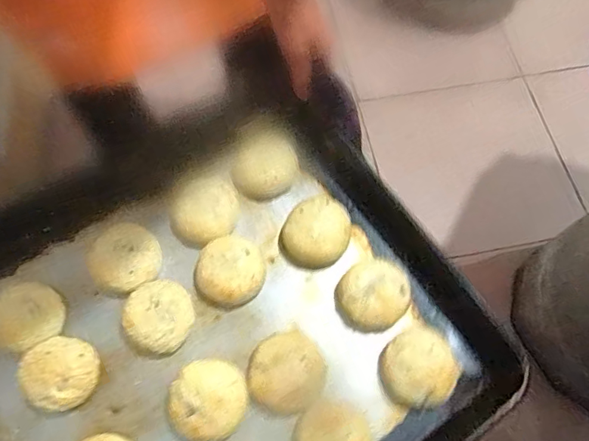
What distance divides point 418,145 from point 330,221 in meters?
0.860

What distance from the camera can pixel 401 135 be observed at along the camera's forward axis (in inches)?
49.74

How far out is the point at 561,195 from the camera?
989mm

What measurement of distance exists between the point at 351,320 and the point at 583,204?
29.49 inches

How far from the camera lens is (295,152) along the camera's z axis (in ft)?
1.655

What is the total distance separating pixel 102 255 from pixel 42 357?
0.100 metres

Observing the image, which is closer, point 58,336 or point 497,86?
point 58,336

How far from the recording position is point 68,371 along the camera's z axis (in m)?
0.409

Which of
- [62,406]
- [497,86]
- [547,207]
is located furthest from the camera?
[497,86]

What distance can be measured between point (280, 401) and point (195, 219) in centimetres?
18.8

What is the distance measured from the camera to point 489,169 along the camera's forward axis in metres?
1.128

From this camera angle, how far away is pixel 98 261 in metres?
0.438

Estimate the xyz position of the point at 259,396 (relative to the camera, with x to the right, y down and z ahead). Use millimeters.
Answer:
(-30, 152, 403)

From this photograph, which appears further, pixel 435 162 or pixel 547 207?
pixel 435 162

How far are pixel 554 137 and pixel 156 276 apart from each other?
0.960m

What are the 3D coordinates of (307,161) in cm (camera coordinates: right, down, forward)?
(1.4, -6.5, 51.1)

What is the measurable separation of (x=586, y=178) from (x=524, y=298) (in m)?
0.318

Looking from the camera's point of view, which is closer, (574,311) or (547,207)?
(574,311)

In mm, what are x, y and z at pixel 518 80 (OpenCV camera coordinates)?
(542, -339, 1124)

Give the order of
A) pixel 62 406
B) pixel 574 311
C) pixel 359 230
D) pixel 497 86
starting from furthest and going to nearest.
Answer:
pixel 497 86, pixel 574 311, pixel 359 230, pixel 62 406

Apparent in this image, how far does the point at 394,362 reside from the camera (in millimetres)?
417

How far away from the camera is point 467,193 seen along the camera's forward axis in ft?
3.770

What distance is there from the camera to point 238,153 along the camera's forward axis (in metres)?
0.488
